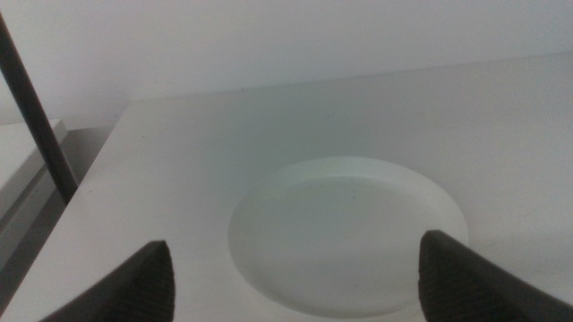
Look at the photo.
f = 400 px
* **remaining stroke from the gripper tips to the white bowl at 347,234:** 19.5 cm.
* **the white bowl at 347,234 sideways distance from gripper:** Right: 4.8 cm.
